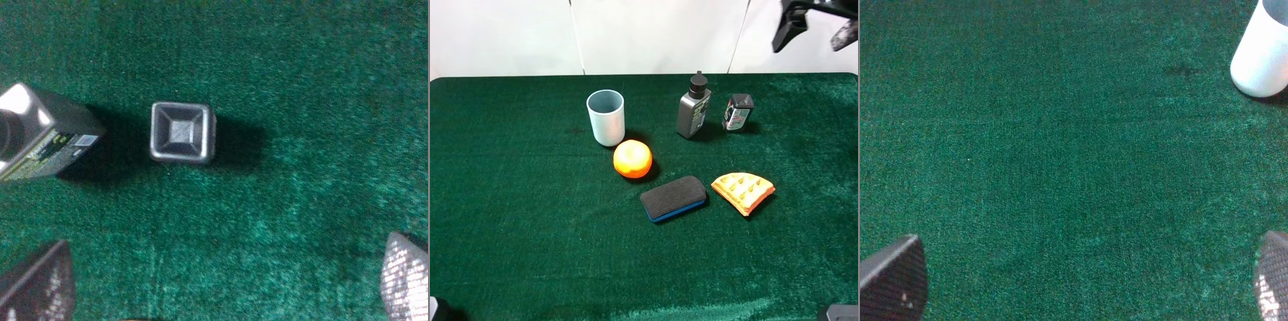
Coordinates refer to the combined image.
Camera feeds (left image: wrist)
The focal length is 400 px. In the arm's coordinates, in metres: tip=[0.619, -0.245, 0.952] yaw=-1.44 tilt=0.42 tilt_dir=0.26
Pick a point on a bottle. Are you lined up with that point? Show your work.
Bottle: pixel (40, 134)
Going straight down, the gripper lands at: (233, 203)
Error right in the picture ≈ -0.116 m
Error up in the picture ≈ 0.052 m
Picture right, in the arm's axes = (cos(yaw), sin(yaw)) = (cos(-1.44), sin(-1.44)) = (0.130, -0.991)
Picture up, in the arm's axes = (-sin(yaw), cos(yaw)) = (0.991, 0.130)
Move = error right × picture right + error up × picture up = -0.116 × (0.130, -0.991) + 0.052 × (0.991, 0.130) = (0.036, 0.122) m
New position = tip + move = (0.619, -0.245) + (0.036, 0.122) = (0.655, -0.123) m
Length of the move = √(0.036² + 0.122²) = 0.127 m
Lined up (within 0.02 m)? 0.127 ≥ 0.02, so no
